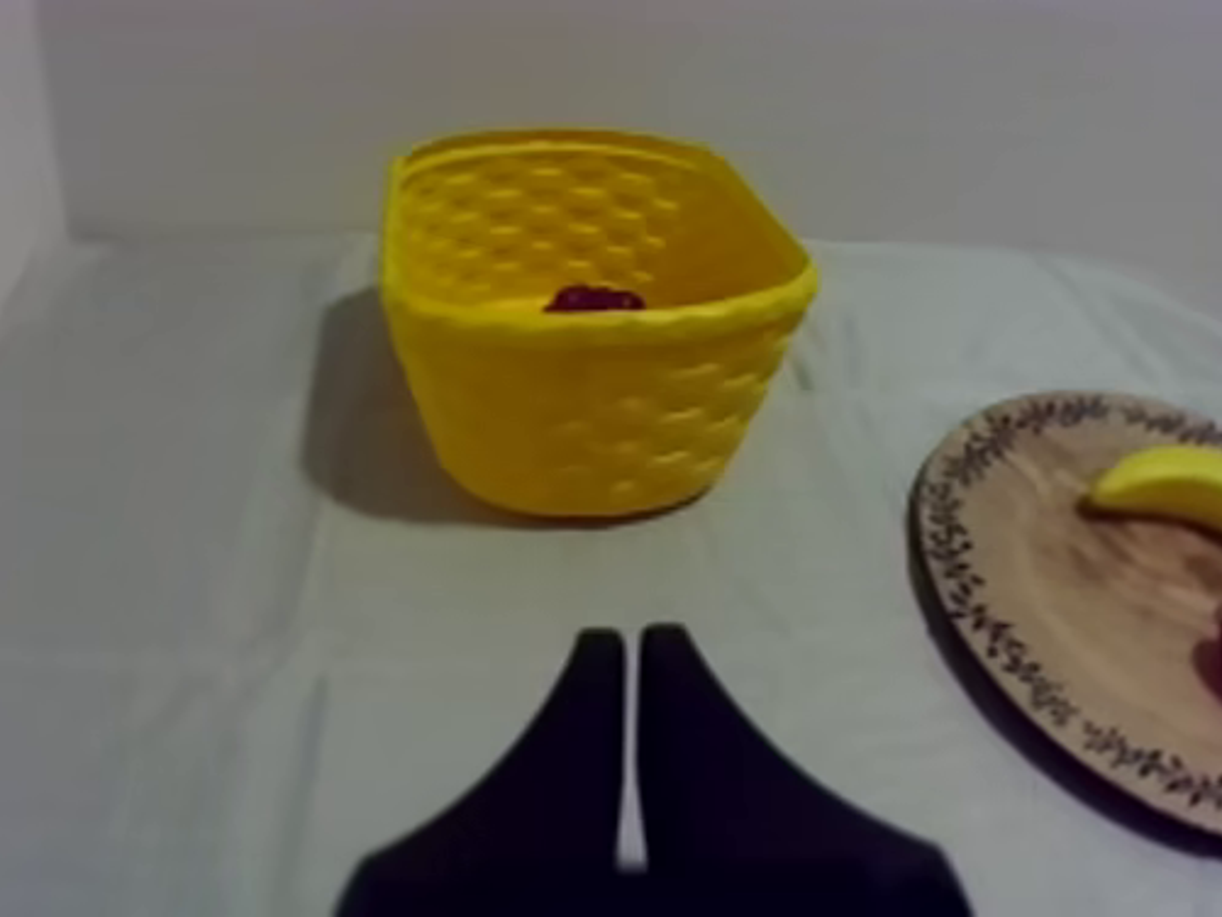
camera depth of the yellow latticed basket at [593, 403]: 0.380 m
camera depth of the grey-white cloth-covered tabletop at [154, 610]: 0.371 m
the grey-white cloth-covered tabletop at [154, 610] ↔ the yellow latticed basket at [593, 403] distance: 0.209 m
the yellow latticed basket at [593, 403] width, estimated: 0.171 m
